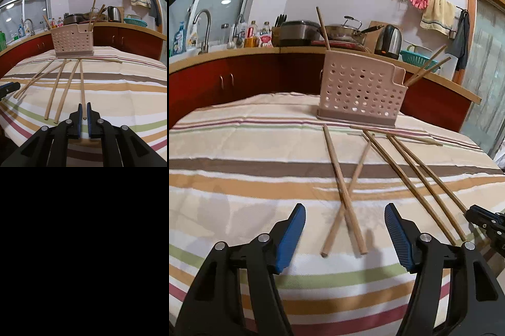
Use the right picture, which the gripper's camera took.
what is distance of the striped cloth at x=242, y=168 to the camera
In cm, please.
17.9cm

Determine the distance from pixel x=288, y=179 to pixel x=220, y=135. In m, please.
0.180m

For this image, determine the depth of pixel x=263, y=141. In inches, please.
9.1in

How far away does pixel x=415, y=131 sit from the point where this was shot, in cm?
36.2cm

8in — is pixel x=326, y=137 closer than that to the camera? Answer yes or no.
no

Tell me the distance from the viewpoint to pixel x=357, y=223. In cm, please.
14.8cm

